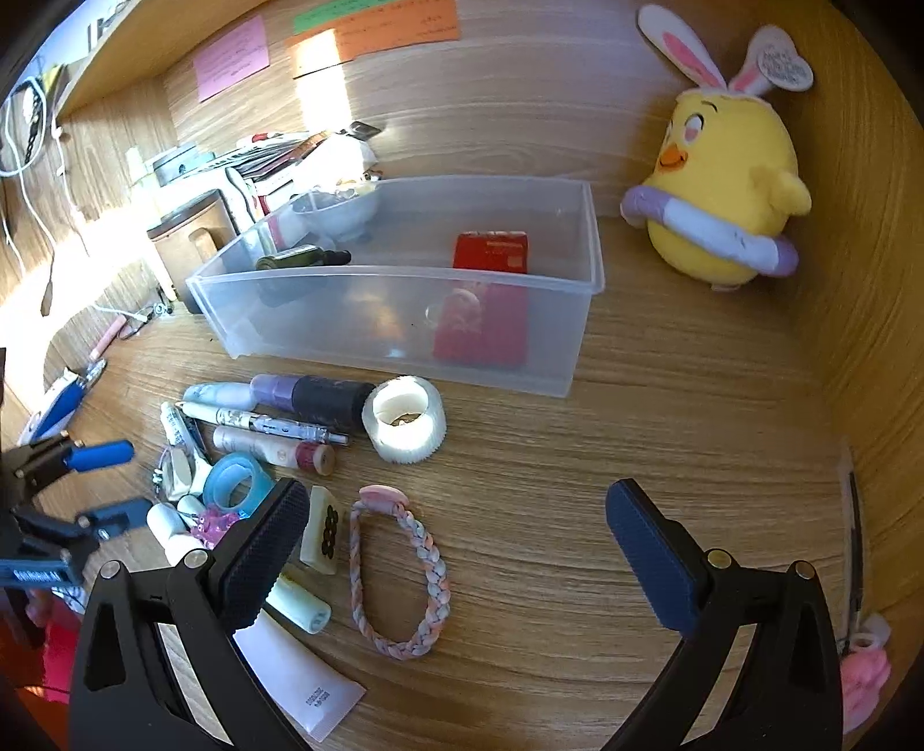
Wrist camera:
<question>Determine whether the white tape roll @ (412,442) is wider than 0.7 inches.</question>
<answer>Yep</answer>
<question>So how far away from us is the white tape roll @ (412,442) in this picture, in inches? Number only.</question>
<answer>6</answer>
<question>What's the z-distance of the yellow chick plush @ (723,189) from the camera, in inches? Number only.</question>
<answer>6</answer>
